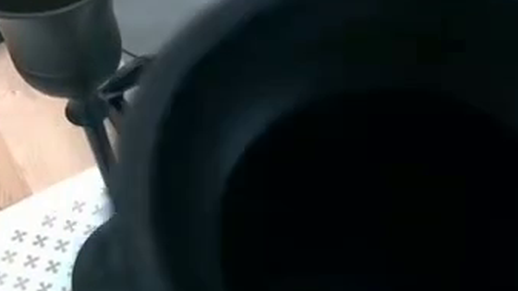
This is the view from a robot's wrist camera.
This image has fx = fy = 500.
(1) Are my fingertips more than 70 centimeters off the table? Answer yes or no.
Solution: no
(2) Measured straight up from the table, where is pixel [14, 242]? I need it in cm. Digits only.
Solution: 15.7
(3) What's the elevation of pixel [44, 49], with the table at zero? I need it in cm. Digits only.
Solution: 31.3
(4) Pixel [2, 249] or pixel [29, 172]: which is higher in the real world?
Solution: pixel [2, 249]
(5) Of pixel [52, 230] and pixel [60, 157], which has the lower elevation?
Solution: pixel [60, 157]
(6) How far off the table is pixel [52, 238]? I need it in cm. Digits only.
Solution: 15.7
